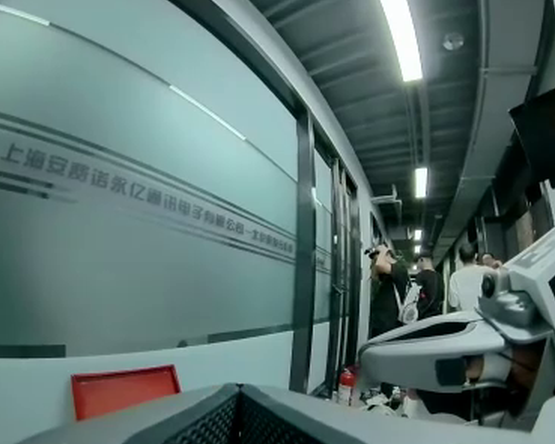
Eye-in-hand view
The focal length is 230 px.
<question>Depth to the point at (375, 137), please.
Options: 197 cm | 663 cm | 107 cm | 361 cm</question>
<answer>361 cm</answer>
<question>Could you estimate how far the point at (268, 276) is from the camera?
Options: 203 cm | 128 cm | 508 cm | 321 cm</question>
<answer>128 cm</answer>
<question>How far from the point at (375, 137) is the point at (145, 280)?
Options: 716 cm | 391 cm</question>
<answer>391 cm</answer>
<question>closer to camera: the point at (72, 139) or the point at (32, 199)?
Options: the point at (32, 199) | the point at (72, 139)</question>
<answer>the point at (32, 199)</answer>
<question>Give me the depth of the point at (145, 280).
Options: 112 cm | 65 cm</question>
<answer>65 cm</answer>
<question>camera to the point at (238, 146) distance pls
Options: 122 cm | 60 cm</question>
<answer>122 cm</answer>
